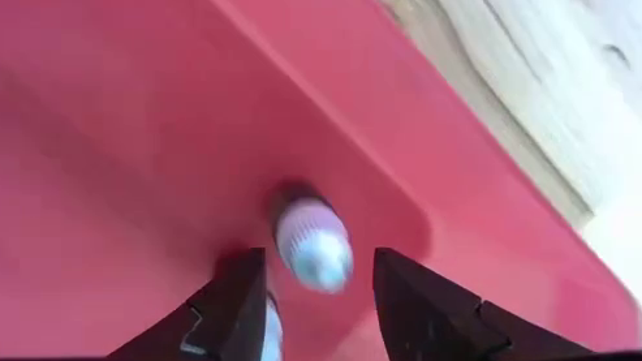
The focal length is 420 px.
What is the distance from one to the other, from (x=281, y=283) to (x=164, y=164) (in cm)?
5.5

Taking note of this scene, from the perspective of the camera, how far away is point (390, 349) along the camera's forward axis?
0.307ft

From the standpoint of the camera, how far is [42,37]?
11.0cm

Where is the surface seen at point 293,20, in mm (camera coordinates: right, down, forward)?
(-8, -46, 124)

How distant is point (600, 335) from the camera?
7.13 inches

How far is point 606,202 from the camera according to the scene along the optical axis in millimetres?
165

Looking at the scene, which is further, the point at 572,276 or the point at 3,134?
the point at 572,276

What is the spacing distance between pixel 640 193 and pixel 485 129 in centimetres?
7.2

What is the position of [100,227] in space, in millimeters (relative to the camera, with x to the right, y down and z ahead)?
(-68, 14, 125)

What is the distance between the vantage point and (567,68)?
148 millimetres

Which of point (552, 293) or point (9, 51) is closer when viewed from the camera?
point (9, 51)

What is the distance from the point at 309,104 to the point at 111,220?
0.070 m

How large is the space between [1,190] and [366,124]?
111 millimetres

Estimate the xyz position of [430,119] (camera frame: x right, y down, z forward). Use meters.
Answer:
(0.035, -0.020, 0.141)

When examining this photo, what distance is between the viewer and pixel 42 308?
0.126m

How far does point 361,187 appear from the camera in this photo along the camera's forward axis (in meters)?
0.141

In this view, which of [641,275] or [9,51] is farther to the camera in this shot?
[641,275]

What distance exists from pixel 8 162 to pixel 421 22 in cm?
12.8

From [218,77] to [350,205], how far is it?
5.8cm

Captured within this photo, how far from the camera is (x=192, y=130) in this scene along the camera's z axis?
0.124 m

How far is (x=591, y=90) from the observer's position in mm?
152
